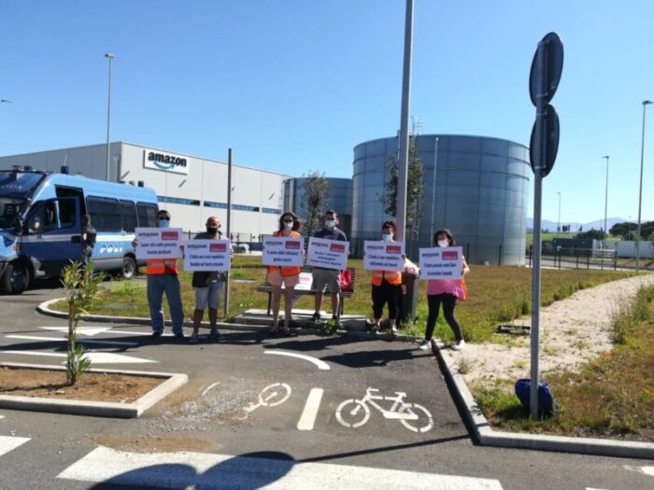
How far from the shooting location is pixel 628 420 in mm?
4949

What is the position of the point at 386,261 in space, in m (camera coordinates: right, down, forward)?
(0.95, 0.27, 8.44)

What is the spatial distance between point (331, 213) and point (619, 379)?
494cm

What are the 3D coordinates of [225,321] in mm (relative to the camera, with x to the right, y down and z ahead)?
(-1844, 1394, 9602)

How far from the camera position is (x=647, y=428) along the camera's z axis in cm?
488

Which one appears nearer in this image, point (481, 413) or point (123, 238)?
point (481, 413)

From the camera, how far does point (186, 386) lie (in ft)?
19.4

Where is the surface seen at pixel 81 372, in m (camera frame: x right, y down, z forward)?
(-2.68, 1.40, 5.77)

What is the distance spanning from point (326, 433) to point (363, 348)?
339 centimetres

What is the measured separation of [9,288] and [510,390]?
1255 centimetres

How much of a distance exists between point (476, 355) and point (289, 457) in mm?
4259

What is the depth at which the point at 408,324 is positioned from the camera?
356 inches

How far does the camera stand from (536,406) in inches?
198

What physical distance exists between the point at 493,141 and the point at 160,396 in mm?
44194

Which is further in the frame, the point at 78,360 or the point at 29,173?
the point at 29,173

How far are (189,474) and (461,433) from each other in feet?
8.07

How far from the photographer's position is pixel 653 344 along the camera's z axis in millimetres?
8422

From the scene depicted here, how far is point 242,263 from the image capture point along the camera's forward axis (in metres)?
28.8

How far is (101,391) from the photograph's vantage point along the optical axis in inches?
219

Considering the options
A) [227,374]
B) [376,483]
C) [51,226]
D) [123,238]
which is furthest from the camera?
[123,238]

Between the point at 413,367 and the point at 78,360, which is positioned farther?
the point at 413,367

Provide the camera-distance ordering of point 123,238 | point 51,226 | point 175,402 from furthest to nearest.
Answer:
point 123,238 → point 51,226 → point 175,402

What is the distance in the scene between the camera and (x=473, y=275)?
2541cm
